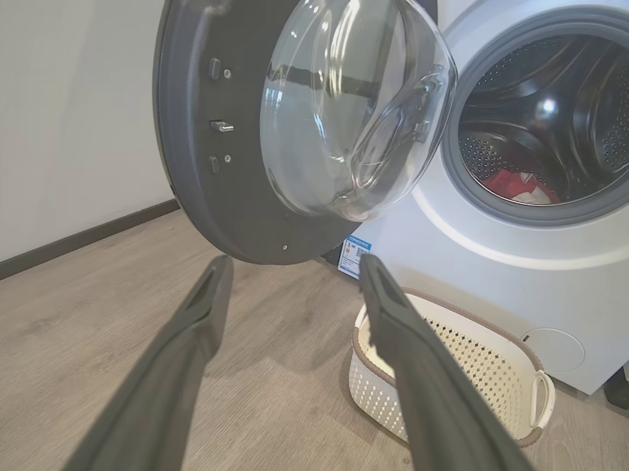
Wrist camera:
When you look at this picture and think about how far things are from the camera, which would you say is nearer, point <588, 63> or point <396, 252>? Reply in plain English.
Answer:
Point <588, 63> is the nearer one.
How far would I have to move to get from point <212, 417> to point <183, 34> in a straight line? Reply in plain English.
Answer:
My estimate is 57.4 centimetres.
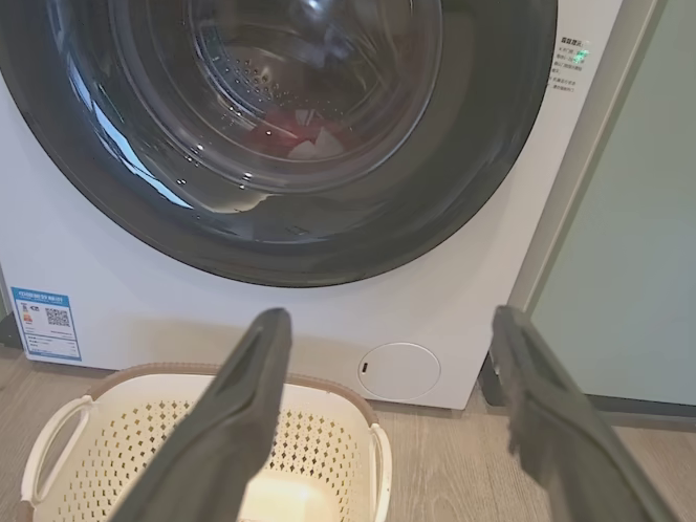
When you look at this picture and think about how far things are from the camera, which would you say is nearer, point <369, 9> or point <367, 419>? Reply in plain English.
Answer:
Point <369, 9> is the nearer one.
How far would I have to move to get from point <322, 514> to point <367, 419> in a straight line? Reply in plain English.
Answer:
My estimate is 14.3 centimetres.
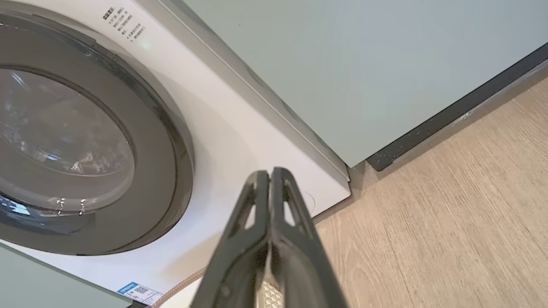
When you look at this picture and think about how far things are from the camera, which would you say is nearer, point <171, 7> or point <355, 276>? Reply in plain English.
Answer:
Point <171, 7> is the nearer one.
How far would I have to move to get from point <97, 184> to point <508, 180> in a straight line? Reply in plain English.
Answer:
My estimate is 68.1 centimetres.
